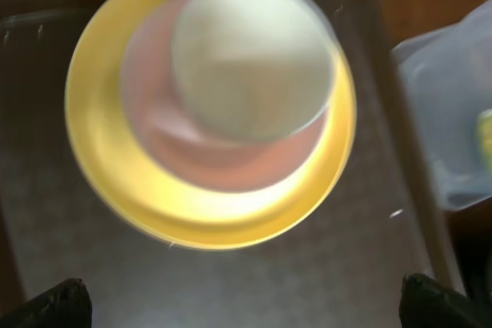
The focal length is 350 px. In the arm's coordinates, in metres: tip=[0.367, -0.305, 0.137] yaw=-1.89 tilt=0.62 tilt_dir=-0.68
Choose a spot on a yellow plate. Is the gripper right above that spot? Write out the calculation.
Yellow plate: at (198, 218)
Spot straight below the gripper: (189, 248)
Error right in the picture ≈ 0.005 m
Error up in the picture ≈ 0.020 m
Picture right, in the arm's axes = (cos(yaw), sin(yaw)) = (cos(-1.89), sin(-1.89)) = (-0.314, -0.949)
Picture up, in the arm's axes = (-sin(yaw), cos(yaw)) = (0.949, -0.314)
Move = error right · picture right + error up · picture up = 0.005 · (-0.314, -0.949) + 0.020 · (0.949, -0.314) = (0.017, -0.011) m
Target = tip + move = (0.367, -0.305) + (0.017, -0.011) = (0.384, -0.316) m
Distance to move = √(0.017² + (-0.011)²) = 0.02025 m
Lined up (within 0.02 m)? 0.02025 ≥ 0.02, so no
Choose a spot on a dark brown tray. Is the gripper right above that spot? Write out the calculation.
Dark brown tray: at (289, 299)
Spot straight below the gripper: (189, 248)
Error right in the picture ≈ 0.069 m
Error up in the picture ≈ -0.036 m
Picture right, in the arm's axes = (cos(yaw), sin(yaw)) = (cos(-1.89), sin(-1.89)) = (-0.314, -0.949)
Picture up, in the arm's axes = (-sin(yaw), cos(yaw)) = (0.949, -0.314)
Move = error right · picture right + error up · picture up = 0.069 · (-0.314, -0.949) + (-0.036) · (0.949, -0.314) = (-0.056, -0.054) m
Target = tip + move = (0.367, -0.305) + (-0.056, -0.054) = (0.311, -0.359) m
Distance to move = √((-0.056)² + (-0.054)²) = 0.078 m
Lined up (within 0.02 m)? 0.078 ≥ 0.02, so no
